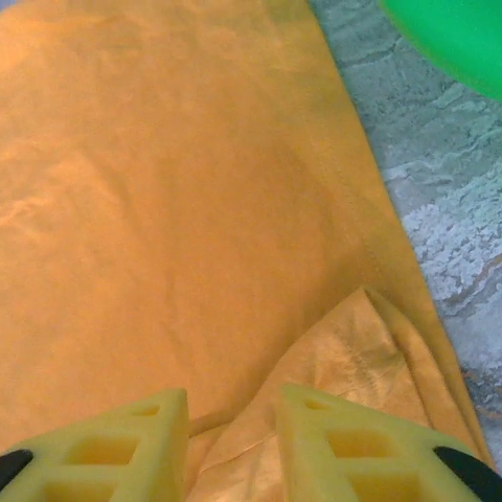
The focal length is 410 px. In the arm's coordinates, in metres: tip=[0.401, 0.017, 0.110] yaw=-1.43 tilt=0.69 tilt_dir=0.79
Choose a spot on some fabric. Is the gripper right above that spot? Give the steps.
Fabric: pixel (139, 196)
Where the gripper would land: (322, 352)
Error right in the image ≈ -0.098 m
Error up in the image ≈ 0.078 m
Image right, in the arm's axes = (cos(yaw), sin(yaw)) = (cos(-1.43), sin(-1.43)) = (0.140, -0.990)
Image up, in the arm's axes = (-sin(yaw), cos(yaw)) = (0.990, 0.140)
Move = error right × image right + error up × image up = -0.098 × (0.140, -0.990) + 0.078 × (0.990, 0.140) = (0.064, 0.108) m
Target = tip + move = (0.401, 0.017) + (0.064, 0.108) = (0.465, 0.125) m
Distance to move = √(0.064² + 0.108²) = 0.126 m
Lined up (within 0.02 m)? 0.126 ≥ 0.02, so no
